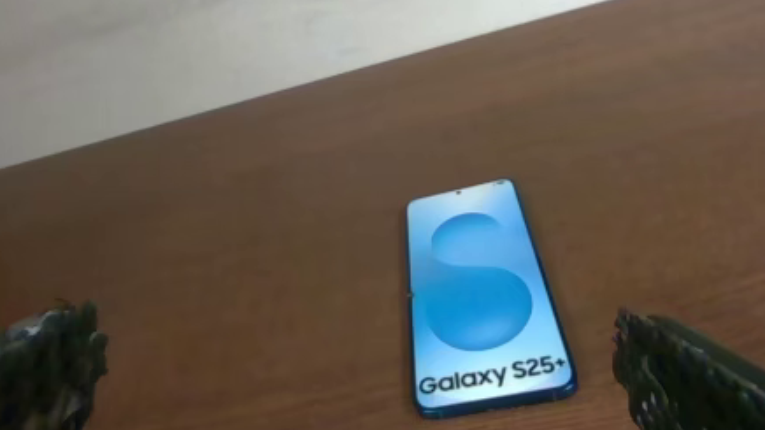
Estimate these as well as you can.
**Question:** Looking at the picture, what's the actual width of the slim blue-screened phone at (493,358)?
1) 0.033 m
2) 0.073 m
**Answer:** 2

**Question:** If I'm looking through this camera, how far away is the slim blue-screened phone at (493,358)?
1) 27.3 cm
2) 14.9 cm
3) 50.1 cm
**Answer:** 1

